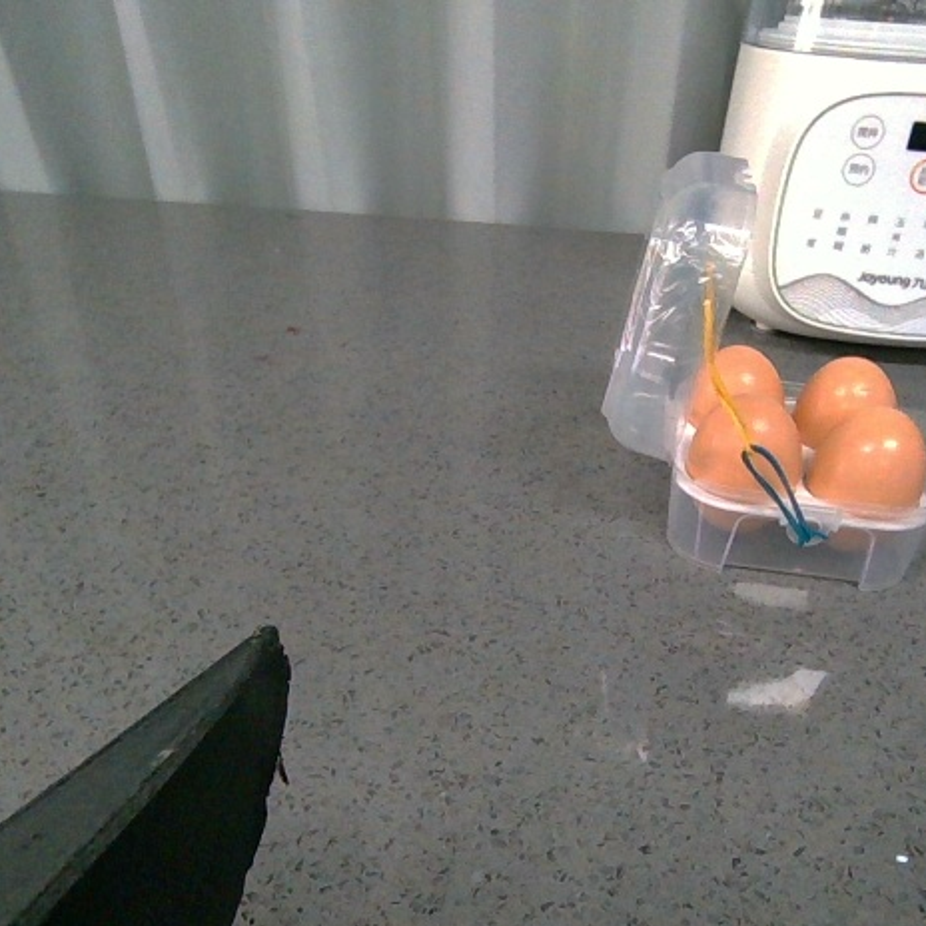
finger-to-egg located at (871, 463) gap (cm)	22.5
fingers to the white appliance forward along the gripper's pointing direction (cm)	39.6
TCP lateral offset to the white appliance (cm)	right 19.5
